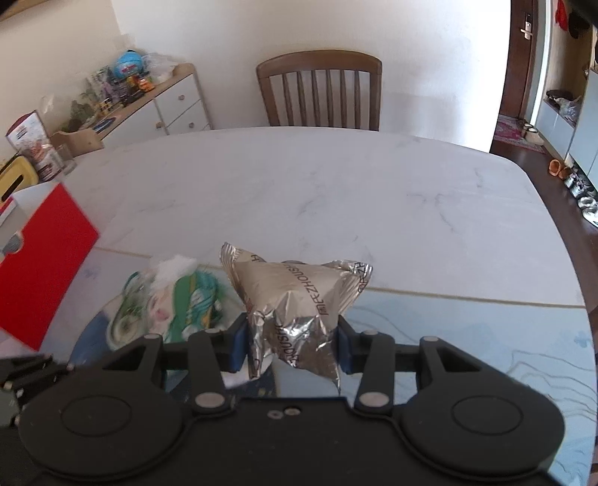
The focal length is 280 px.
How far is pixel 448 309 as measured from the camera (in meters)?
0.21

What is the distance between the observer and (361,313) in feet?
0.73

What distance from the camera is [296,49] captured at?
2.740 feet

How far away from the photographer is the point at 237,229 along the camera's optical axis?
0.997ft

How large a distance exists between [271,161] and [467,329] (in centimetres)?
32.1

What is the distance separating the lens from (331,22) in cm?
72.3

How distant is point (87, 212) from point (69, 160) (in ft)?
1.11

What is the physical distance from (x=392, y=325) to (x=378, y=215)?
0.13 meters

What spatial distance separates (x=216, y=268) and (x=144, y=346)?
19.6cm

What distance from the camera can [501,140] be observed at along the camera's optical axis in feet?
5.41

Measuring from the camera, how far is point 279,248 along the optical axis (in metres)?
0.28

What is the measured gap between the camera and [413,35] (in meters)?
0.69

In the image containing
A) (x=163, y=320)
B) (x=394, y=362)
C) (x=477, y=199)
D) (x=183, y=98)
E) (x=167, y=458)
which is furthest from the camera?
(x=183, y=98)

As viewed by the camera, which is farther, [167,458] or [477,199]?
[477,199]

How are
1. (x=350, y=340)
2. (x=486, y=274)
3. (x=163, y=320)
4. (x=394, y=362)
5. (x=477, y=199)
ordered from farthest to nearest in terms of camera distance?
(x=477, y=199)
(x=486, y=274)
(x=163, y=320)
(x=350, y=340)
(x=394, y=362)

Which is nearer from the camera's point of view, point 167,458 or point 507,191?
point 167,458

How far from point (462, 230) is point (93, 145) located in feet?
2.92

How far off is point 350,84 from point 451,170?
2.406 ft

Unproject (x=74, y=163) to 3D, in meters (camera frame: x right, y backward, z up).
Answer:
(-0.607, -0.566, 0.254)

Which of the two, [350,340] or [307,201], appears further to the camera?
[307,201]

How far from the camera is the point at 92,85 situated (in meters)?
0.71

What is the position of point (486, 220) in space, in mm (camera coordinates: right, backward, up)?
(222, -262, 39)

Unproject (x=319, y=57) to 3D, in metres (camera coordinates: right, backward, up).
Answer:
(0.094, -0.789, 0.685)
